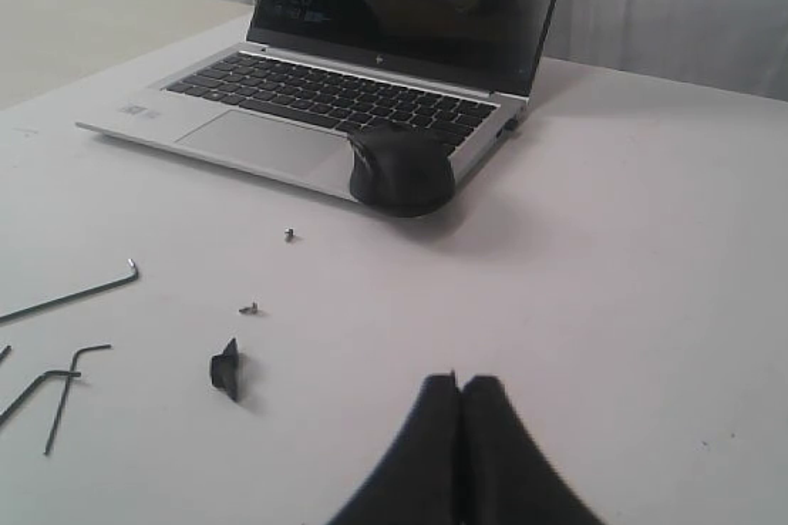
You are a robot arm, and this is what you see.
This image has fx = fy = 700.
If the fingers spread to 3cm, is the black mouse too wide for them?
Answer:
yes
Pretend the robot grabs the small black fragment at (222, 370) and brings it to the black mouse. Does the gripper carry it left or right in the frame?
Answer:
right
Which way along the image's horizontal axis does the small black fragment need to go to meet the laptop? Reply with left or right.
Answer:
right
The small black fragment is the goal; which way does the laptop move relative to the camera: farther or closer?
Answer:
closer
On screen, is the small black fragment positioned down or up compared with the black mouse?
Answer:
down
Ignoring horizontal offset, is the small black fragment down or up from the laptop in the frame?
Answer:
down
